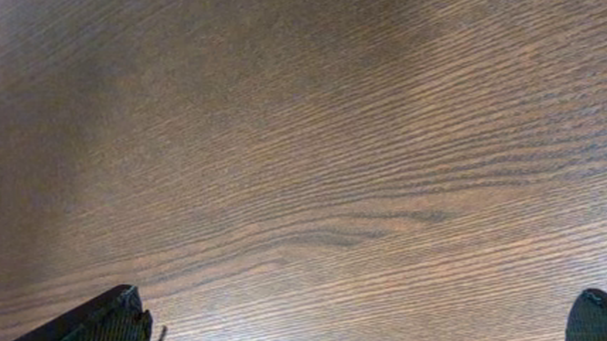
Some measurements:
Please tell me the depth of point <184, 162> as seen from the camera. 29.6 centimetres.
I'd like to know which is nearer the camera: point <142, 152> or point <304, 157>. Point <304, 157>.
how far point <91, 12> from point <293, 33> 15.5 centimetres.
